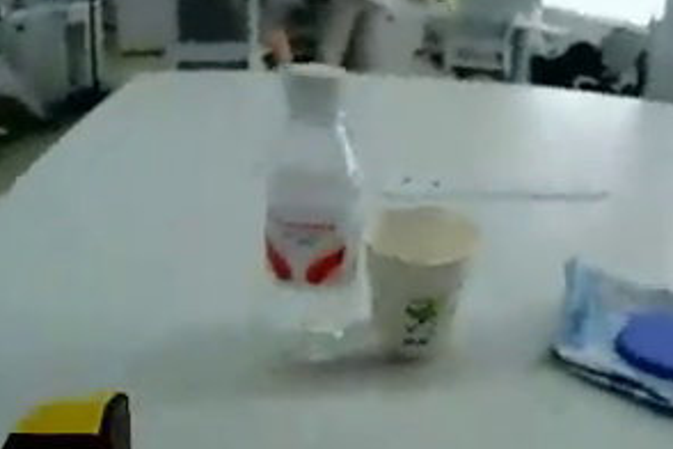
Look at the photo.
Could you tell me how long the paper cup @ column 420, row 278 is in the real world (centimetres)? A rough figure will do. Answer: 10 centimetres
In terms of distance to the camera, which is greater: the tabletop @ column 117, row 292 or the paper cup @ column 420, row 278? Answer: The tabletop
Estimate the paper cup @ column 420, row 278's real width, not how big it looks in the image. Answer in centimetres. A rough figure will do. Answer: 6 centimetres
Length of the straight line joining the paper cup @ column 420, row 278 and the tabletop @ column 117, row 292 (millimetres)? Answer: 232 millimetres
